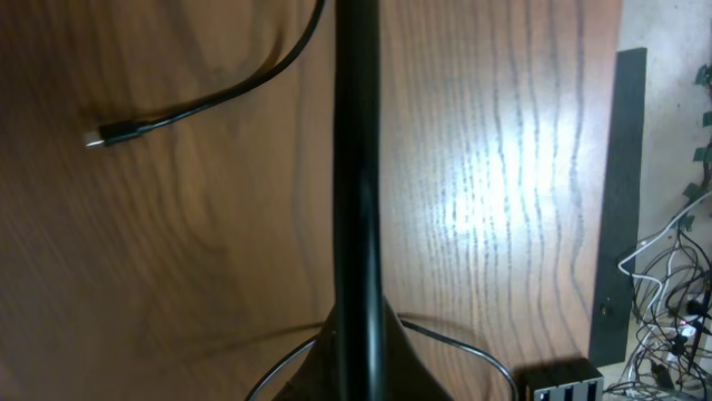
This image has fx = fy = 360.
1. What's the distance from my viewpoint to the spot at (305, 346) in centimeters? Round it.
~28 cm.
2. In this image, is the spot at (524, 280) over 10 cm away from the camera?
Yes.
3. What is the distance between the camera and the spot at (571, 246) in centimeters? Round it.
~27 cm.
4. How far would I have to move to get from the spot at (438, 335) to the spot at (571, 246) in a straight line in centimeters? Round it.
~12 cm.
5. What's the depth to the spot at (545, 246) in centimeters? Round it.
~27 cm.
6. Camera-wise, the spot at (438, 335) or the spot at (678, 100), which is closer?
The spot at (438, 335).
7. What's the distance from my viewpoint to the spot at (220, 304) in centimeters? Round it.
~26 cm.
